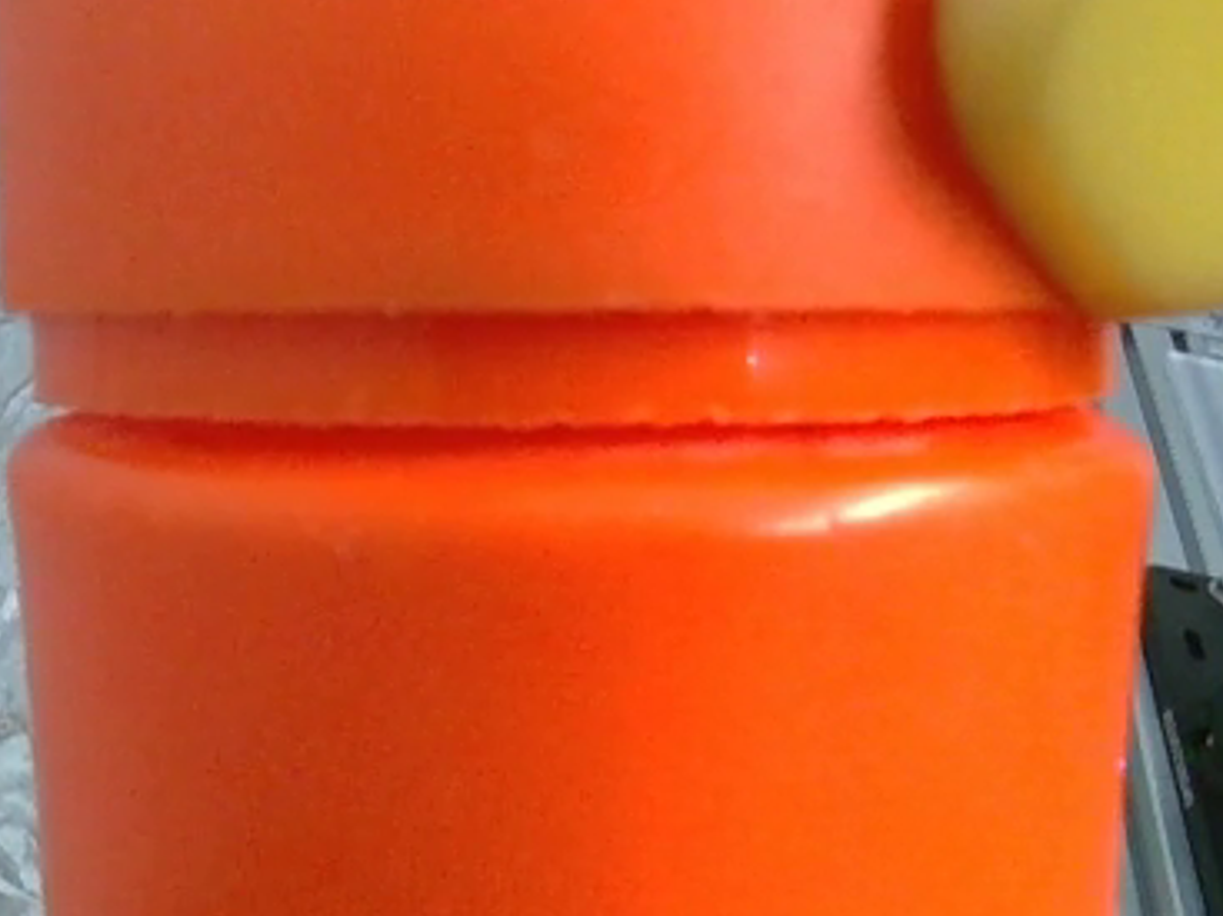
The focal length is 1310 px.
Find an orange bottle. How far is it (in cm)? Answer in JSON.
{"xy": [581, 517], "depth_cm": 4.2}
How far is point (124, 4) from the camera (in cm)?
4.4
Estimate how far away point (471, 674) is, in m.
0.04
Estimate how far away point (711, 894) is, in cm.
4.5
